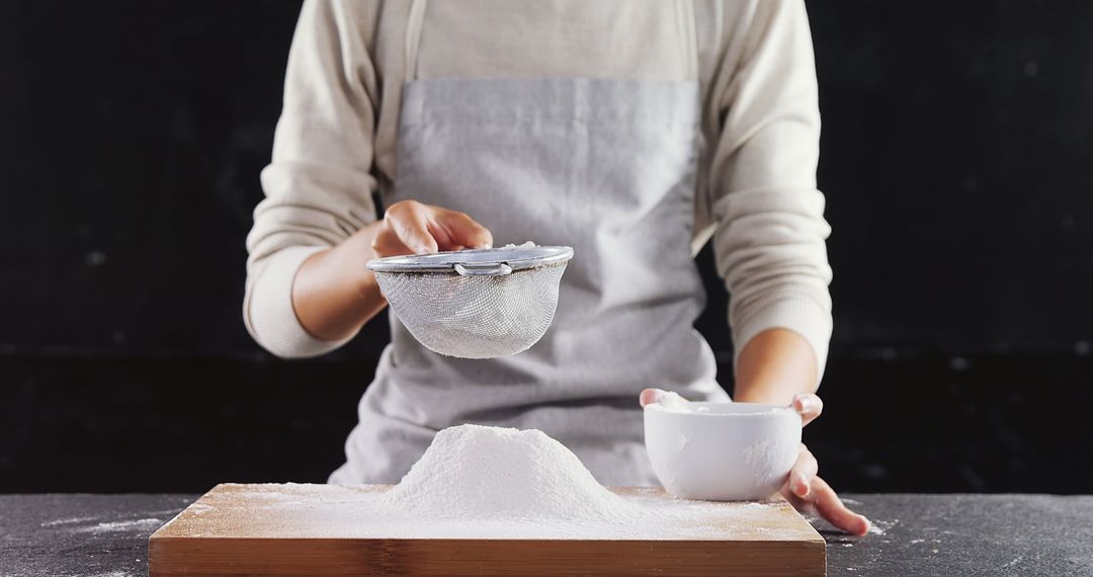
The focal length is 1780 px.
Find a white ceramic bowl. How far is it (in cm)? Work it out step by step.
Pixel: (723, 449)
Opposite edges: (645, 448), (800, 449)
Size in the image = √((800 - 645)² + (449 - 448)²) = 155 px
Actual size ≈ 11.2 cm
Distance from the camera = focal length · actual size / size in the image = 1780 · 11.2 / 155 = 128.6 cm
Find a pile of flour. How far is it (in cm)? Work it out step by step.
Pixel: (506, 480)
Opposite edges: (410, 471), (640, 508)
Size in the image = √((640 - 410)² + (508 - 471)²) = 233 px
Actual size ≈ 16.2 cm
Distance from the camera = focal length · actual size / size in the image = 1780 · 16.2 / 233 = 123.8 cm
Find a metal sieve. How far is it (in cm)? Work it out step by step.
Pixel: (475, 298)
Opposite edges: (387, 300), (556, 296)
Size in the image = √((556 - 387)² + (300 - 296)²) = 169 px
Actual size ≈ 12.2 cm
Distance from the camera = focal length · actual size / size in the image = 1780 · 12.2 / 169 = 128.5 cm
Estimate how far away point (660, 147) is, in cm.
166.2
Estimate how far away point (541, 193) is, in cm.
163.1
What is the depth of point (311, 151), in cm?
163.5
